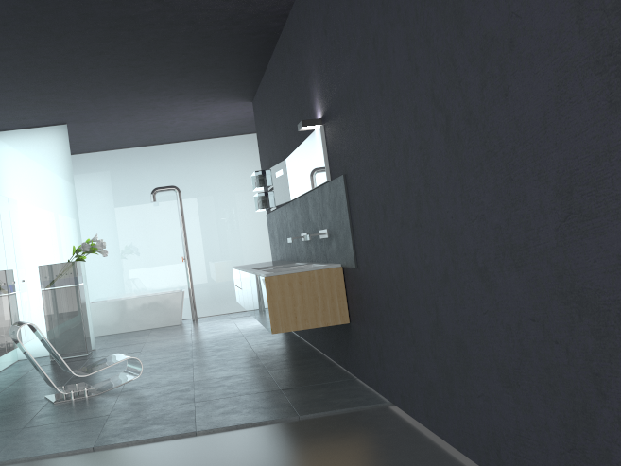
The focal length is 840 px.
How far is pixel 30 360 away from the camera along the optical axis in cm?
885

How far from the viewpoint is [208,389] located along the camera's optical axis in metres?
8.27

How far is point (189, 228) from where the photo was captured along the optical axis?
17797mm

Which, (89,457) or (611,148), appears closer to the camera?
(611,148)

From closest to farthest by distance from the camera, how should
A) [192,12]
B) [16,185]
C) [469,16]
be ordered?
[469,16] < [192,12] < [16,185]

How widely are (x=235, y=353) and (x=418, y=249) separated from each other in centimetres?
602

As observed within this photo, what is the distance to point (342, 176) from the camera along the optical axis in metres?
7.19

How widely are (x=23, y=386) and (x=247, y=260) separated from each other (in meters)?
8.05

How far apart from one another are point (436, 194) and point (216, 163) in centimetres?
1354

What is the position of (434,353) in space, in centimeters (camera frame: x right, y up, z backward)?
(76, -74, -518)

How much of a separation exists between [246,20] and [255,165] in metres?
9.06

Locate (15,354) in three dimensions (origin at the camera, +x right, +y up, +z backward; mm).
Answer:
(-4787, -1980, -13409)

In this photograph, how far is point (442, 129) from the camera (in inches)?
176

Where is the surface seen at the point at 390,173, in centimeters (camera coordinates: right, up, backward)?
(54, 40, -565)

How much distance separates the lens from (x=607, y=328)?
2977 mm

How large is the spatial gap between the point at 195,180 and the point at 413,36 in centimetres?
1344

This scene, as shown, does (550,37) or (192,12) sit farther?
(192,12)

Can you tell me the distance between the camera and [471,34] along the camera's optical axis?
3882 millimetres

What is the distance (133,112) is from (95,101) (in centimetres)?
139

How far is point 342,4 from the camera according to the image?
6.43m

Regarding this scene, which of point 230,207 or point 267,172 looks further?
point 230,207

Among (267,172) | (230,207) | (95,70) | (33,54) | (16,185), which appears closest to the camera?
(33,54)

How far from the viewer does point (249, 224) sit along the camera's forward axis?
708 inches
